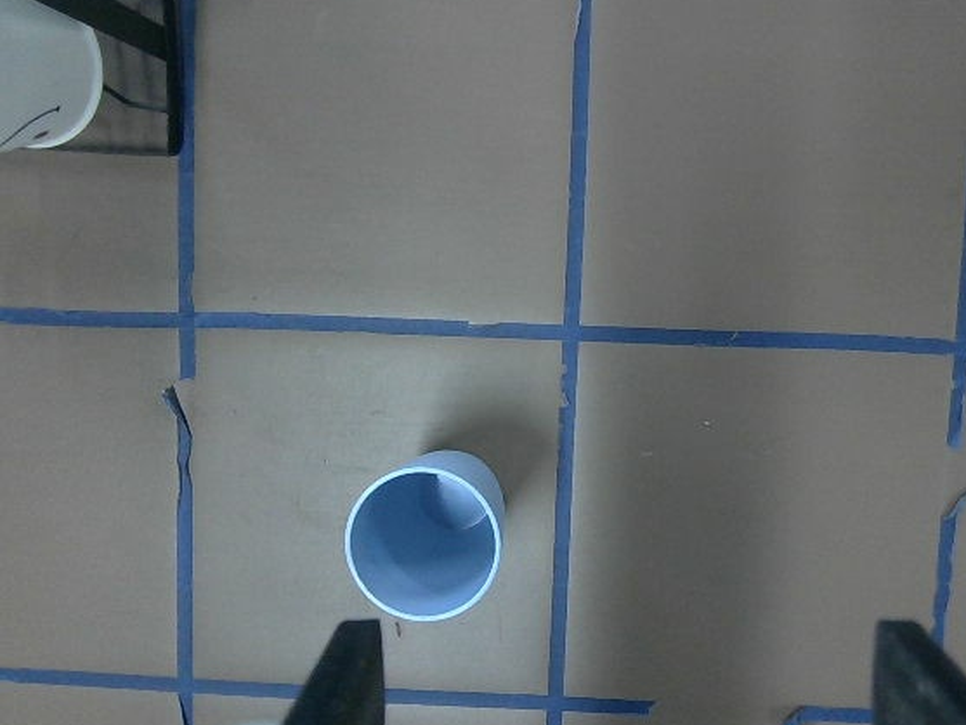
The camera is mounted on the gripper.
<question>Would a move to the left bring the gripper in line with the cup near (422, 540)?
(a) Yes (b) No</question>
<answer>(a)</answer>
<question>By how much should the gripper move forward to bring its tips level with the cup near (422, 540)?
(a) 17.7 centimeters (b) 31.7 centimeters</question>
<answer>(b)</answer>
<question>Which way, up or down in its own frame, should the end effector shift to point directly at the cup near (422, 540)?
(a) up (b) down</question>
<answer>(b)</answer>
